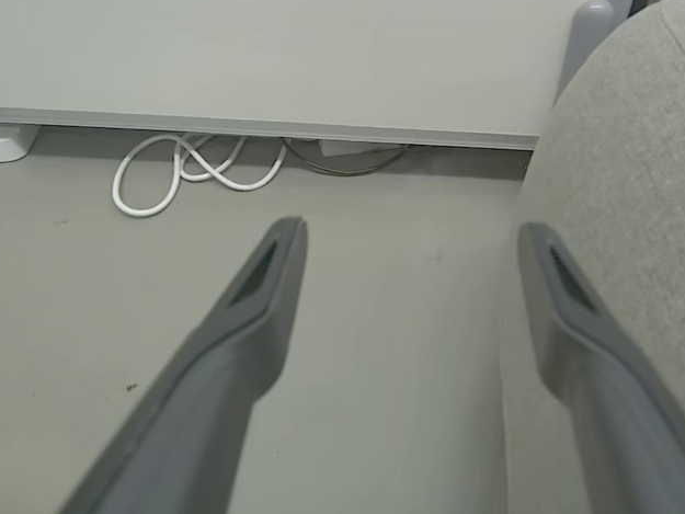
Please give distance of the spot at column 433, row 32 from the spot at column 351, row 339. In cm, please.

roughly 31.4 centimeters

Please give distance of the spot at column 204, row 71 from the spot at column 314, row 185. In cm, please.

roughly 17.8 centimeters

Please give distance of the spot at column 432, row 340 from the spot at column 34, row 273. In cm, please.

roughly 40.2 centimeters

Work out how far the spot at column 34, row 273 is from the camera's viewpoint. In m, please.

roughly 0.580 meters

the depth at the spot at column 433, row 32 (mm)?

roughly 520 millimeters

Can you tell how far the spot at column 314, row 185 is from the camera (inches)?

roughly 26.2 inches

